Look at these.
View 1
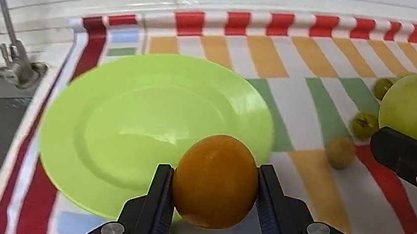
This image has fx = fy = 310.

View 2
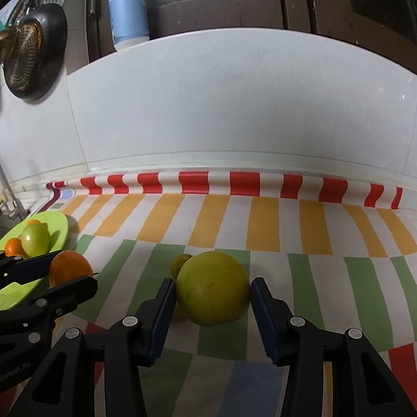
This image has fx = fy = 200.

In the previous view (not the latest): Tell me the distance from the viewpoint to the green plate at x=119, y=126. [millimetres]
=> The camera is 288 mm from the green plate at x=119, y=126.
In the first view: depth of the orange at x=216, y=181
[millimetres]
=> Estimated at 101 mm.
